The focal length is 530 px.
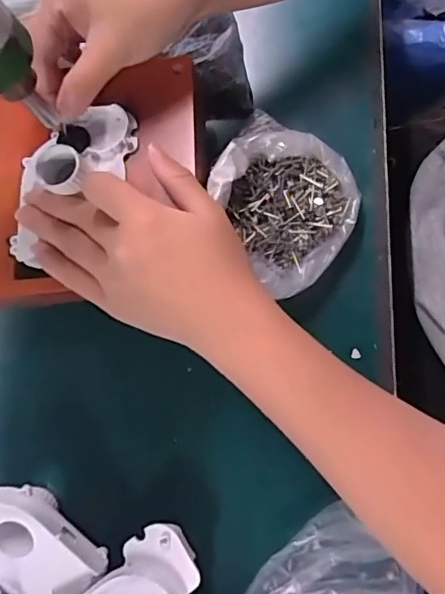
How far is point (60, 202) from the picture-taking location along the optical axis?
1.055ft

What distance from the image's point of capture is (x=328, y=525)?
345mm

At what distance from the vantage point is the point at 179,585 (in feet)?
1.104

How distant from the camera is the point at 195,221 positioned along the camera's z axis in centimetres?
29.1

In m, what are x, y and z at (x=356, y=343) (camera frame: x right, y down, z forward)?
(0.092, 0.029, 0.364)

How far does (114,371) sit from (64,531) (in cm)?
9.0

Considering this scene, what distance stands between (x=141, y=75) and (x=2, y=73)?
0.120 m

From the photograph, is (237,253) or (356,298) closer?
(237,253)

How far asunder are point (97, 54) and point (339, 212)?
0.183 m

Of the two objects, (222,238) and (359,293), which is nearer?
(222,238)

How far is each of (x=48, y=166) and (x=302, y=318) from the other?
0.190m

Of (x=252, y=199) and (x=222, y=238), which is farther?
(x=252, y=199)

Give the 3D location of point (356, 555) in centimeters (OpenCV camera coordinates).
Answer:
(8.2, 14.9, 34.2)

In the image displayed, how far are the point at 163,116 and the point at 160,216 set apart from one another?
0.090m

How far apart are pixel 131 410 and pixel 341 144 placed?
0.802 ft

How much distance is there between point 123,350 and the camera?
0.377 m

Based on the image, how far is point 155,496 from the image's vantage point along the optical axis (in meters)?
0.360

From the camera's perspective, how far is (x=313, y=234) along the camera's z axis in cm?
35.5

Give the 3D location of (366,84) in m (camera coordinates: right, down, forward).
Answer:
(0.114, -0.169, 0.391)

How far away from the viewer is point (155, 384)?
1.233 feet

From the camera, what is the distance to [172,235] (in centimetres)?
28.6
